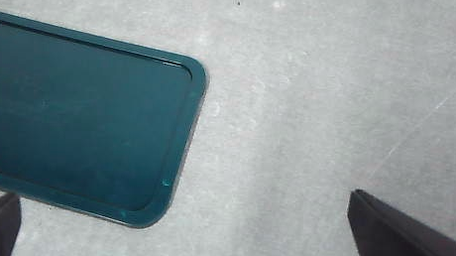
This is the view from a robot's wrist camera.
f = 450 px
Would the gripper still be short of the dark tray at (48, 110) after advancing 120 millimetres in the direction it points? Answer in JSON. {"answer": true}
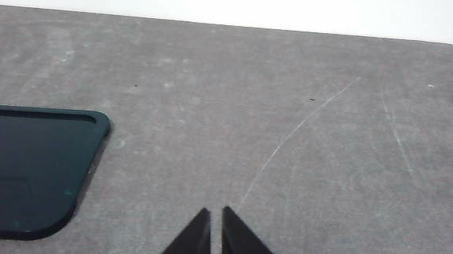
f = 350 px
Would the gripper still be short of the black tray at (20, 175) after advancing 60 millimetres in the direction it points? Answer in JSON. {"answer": true}
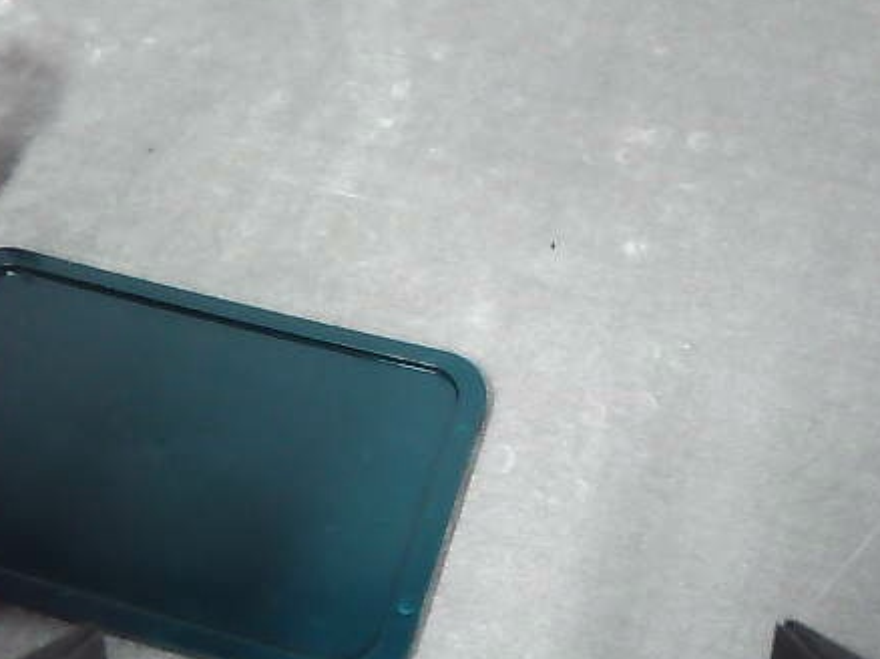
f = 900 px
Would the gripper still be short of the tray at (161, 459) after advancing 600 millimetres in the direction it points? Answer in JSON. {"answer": false}
